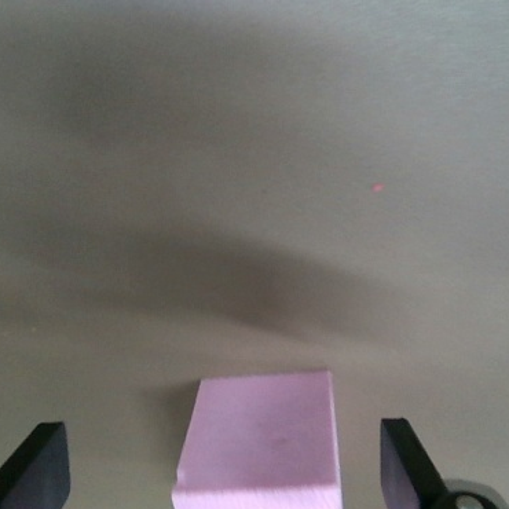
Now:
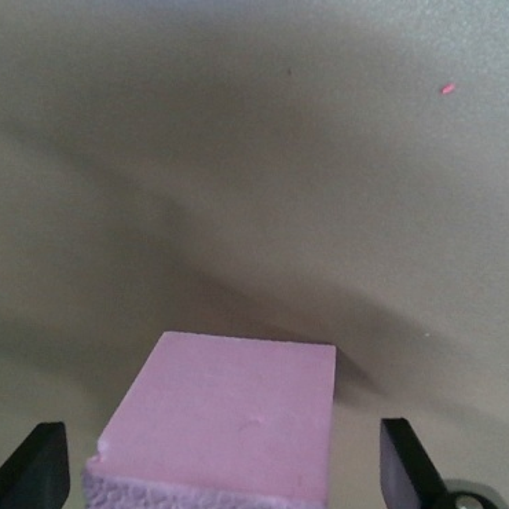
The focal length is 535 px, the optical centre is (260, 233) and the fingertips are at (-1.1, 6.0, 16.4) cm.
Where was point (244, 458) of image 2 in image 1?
[277, 466]
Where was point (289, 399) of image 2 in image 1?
[305, 420]
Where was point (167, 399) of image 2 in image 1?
[216, 432]
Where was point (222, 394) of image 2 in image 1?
[257, 424]
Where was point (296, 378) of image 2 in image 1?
[306, 402]
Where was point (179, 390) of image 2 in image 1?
[227, 426]
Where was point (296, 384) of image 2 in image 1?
[306, 406]
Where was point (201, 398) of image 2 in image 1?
[244, 430]
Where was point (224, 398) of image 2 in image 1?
[260, 427]
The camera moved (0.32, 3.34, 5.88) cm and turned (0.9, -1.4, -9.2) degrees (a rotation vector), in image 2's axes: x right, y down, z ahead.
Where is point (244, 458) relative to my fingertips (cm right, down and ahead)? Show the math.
In image 1: (277, 466)
Lens distortion: small, but the point shifts too little to triangulate reliably
Depth by eye ~ 12.6 cm
Right of the camera = (x - centre x) * depth / focal length = (244 - 260) * 12.6 / 535 = -0.4 cm
Down from the camera = (y - centre y) * depth / focal length = (458 - 233) * 12.6 / 535 = 5.3 cm
From the fingertips = (right, down, depth) - fingertips = (-0.4, 5.3, 12.6) - (-1.1, 6.0, 16.4) = (0.7, -0.7, -3.8) cm
Between the fingers? maybe
